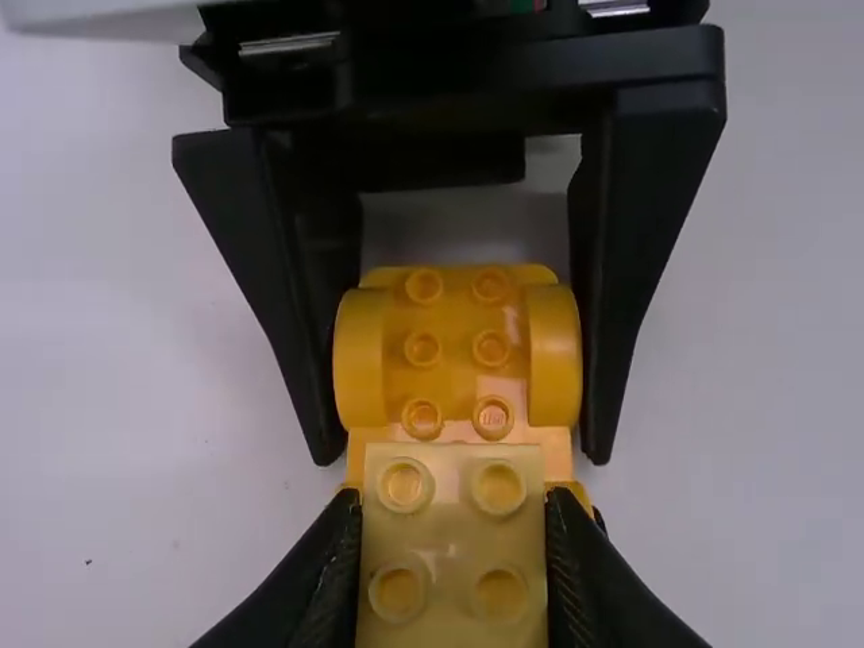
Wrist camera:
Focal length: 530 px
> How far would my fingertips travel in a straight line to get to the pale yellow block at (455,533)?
0.4 cm
